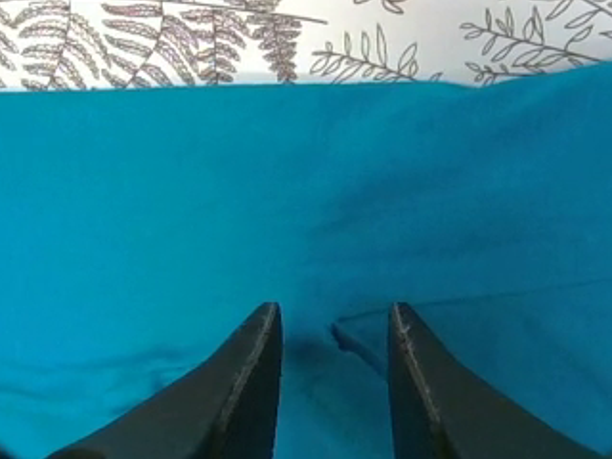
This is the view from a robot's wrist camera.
<question>Can you tell how far point (35,236) is from the camera? Tell me briefly.</question>
<answer>Maybe 8.0 in.</answer>
<question>Find the distance between point (526,322) and the camera. Tell me briefly.</question>
<answer>6.4 in.</answer>
<question>Does point (261,396) or point (565,276) sit farther from the camera? Tell me briefly.</question>
<answer>Point (565,276) is more distant.</answer>
<question>Estimate how far from the lens point (102,117) is. Tell me briefly.</question>
<answer>Maybe 7.4 in.</answer>
<question>Guess how far point (228,113) is from the lens. Tell me briefly.</question>
<answer>Around 6.9 in.</answer>
<question>Find the distance between point (305,268) and the camera. Tell me briefly.</question>
<answer>Its depth is about 7.1 in.</answer>
<question>What's the straight distance from point (35,236) over to point (228,113)? Tell me briefly.</question>
<answer>Best guess: 2.6 in.</answer>
